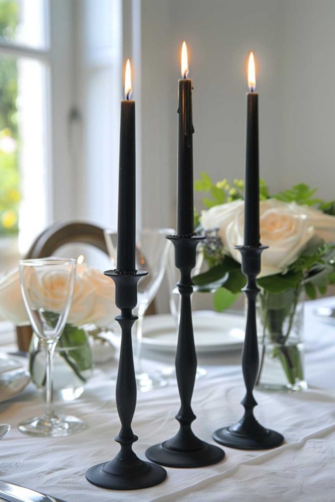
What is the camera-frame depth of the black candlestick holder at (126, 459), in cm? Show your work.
Opposite edges: (142, 273), (123, 490)
Real size across the view: about 28.7 cm
Apparent size = sqrt((142 - 123)^2 + (490 - 273)^2) = 218 px
Focal length: about 1110 px
Distance = focal length * real size / apparent size = 1110 * 28.7 / 218 = 146.1 cm
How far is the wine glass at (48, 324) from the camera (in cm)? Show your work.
Opposite edges: (51, 258), (51, 436)
Real size across the view: about 26.7 cm
Apparent size = 436 - 258 = 178 px
Distance = focal length * real size / apparent size = 1110 * 26.7 / 178 = 166.5 cm
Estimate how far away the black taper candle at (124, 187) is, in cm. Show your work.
Opposite edges: (126, 100), (126, 274)
Real size across the view: about 22.3 cm
Apparent size = 274 - 100 = 174 px
Distance = focal length * real size / apparent size = 1110 * 22.3 / 174 = 142.3 cm
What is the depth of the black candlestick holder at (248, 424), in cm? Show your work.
Opposite edges: (260, 247), (230, 447)
Real size across the view: about 29.6 cm
Apparent size = sqrt((260 - 230)^2 + (447 - 247)^2) = 202 px
Distance = focal length * real size / apparent size = 1110 * 29.6 / 202 = 162.7 cm
